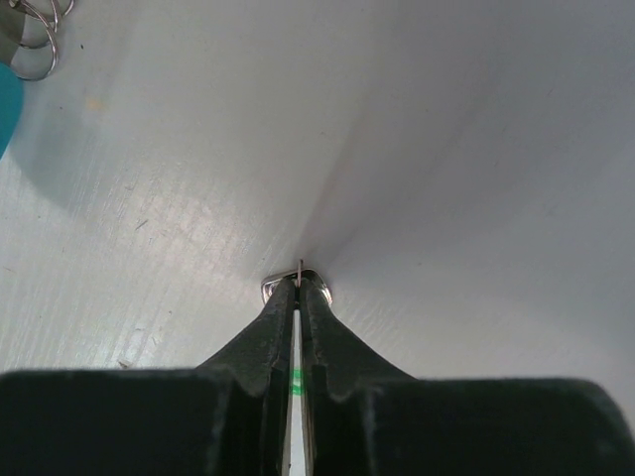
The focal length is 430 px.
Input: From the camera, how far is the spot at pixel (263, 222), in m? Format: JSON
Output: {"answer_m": 0.15}
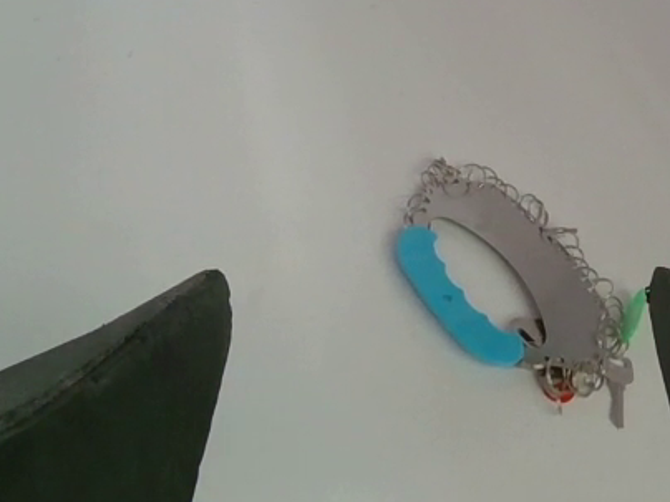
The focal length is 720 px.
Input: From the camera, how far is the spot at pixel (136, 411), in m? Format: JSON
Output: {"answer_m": 0.11}
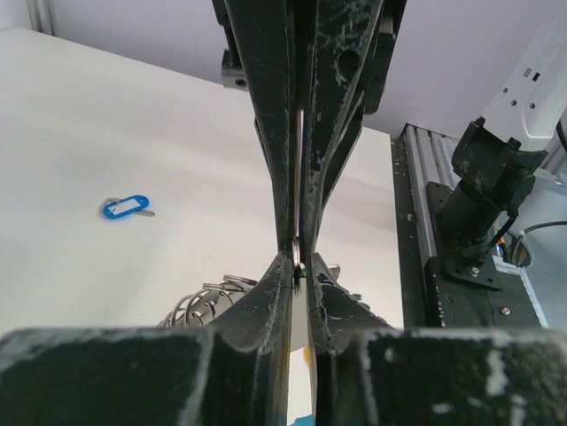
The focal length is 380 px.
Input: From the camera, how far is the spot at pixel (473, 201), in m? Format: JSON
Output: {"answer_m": 0.44}
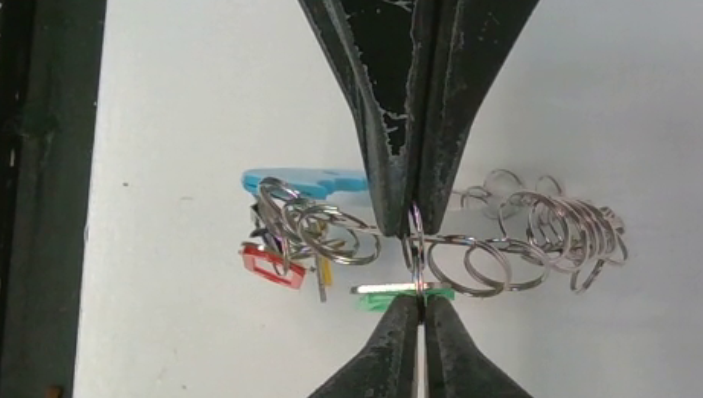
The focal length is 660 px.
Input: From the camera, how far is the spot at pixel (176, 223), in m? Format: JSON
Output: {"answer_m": 0.30}
